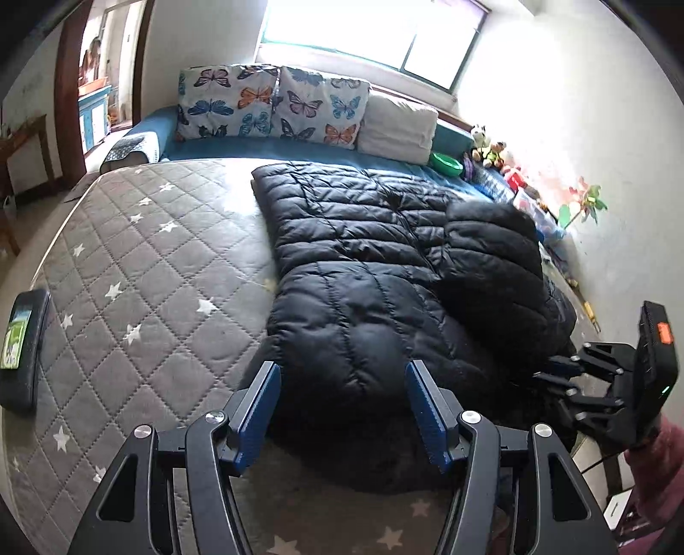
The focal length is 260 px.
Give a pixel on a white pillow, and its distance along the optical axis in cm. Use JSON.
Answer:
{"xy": [398, 124], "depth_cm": 147.3}

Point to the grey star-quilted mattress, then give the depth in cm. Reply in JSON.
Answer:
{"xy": [150, 265], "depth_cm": 24.9}

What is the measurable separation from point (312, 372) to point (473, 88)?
298.6 cm

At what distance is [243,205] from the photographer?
0.36m

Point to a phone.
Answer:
(22, 342)

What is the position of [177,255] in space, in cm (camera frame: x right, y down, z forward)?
(-20.2, -4.4, 26.9)

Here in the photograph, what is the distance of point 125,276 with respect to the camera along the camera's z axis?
0.23 m

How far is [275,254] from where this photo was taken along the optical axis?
0.28 meters

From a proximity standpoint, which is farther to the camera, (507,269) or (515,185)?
(515,185)

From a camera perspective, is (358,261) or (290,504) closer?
(290,504)

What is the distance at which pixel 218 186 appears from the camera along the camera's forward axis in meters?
0.38

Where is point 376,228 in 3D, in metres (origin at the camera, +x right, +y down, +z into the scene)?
(0.043, -0.085, 0.342)

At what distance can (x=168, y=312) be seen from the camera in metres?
0.22

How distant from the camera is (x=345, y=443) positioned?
0.602 ft

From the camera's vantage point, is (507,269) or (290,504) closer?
(290,504)

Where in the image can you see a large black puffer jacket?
[364, 256]

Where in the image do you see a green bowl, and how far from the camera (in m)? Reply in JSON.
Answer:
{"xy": [447, 165], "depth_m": 1.634}

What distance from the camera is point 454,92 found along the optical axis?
6.610 ft

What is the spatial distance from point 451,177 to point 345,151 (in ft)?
2.71

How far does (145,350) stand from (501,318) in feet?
1.14

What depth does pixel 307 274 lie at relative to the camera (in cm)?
21.7

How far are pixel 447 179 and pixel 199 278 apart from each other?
1816 mm
